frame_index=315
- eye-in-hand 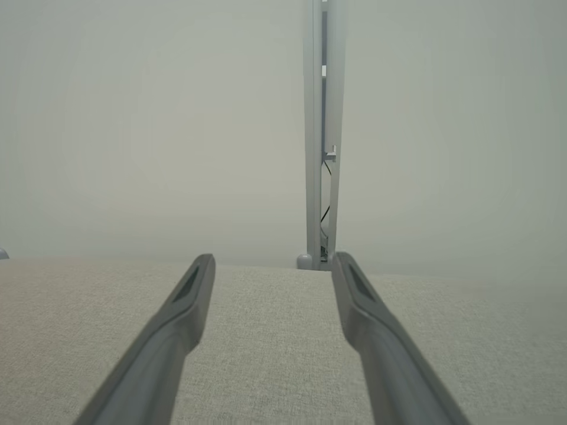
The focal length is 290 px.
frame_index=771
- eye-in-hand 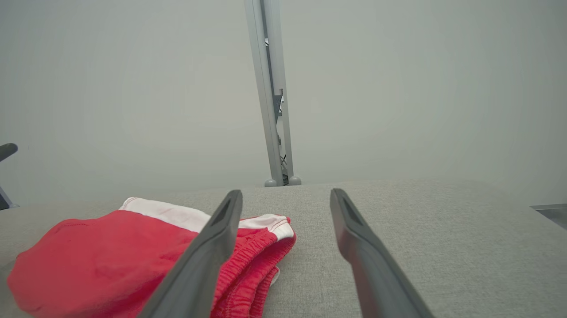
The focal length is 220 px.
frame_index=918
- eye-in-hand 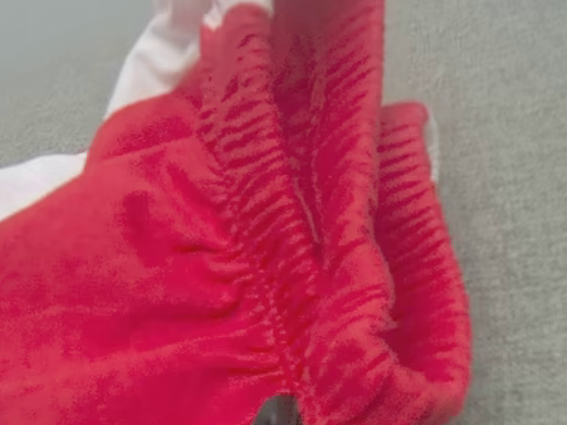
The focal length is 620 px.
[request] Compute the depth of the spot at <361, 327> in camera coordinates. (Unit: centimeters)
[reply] It's 8.4cm away.
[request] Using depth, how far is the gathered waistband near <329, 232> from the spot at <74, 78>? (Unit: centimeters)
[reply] About 20.7cm apart.
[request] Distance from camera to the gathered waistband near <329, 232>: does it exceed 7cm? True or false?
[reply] true
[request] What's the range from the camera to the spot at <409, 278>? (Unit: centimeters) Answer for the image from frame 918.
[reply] Approximately 10.2cm.
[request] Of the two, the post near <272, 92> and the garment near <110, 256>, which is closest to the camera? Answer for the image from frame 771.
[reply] Should be the garment.
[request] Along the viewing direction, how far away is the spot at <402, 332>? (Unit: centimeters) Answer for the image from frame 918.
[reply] About 9.6cm.
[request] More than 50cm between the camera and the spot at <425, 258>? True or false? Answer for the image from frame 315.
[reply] true
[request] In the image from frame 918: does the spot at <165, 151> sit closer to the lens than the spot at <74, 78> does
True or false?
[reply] true
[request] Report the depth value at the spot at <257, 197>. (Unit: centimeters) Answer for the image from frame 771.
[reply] About 35.1cm.
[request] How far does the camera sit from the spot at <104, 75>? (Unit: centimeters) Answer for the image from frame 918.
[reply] Somewhere near 26.8cm.
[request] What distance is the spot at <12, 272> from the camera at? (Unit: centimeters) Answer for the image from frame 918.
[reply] I'd say 12.1cm.
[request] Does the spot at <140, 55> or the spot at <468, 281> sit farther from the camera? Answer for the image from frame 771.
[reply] The spot at <140, 55>.
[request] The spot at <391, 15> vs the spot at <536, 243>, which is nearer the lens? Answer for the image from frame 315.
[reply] Pretty sure it's the spot at <391, 15>.
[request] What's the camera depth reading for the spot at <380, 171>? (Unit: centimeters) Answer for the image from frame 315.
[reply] About 63.2cm.
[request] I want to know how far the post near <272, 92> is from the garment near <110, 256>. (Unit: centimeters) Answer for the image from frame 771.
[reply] 50.1cm
